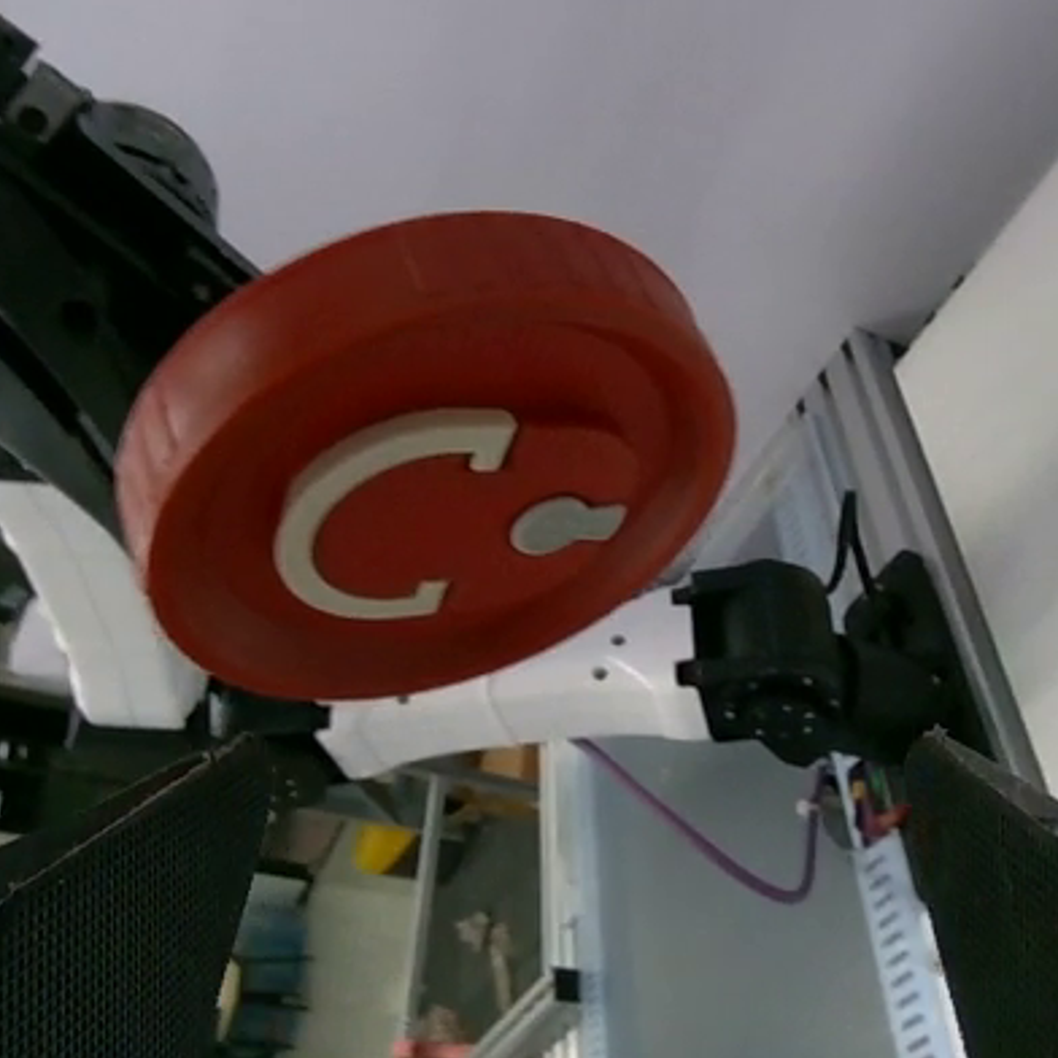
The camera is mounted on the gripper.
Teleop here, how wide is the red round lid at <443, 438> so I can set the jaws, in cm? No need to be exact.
roughly 10 cm
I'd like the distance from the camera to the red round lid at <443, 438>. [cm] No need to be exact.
roughly 18 cm
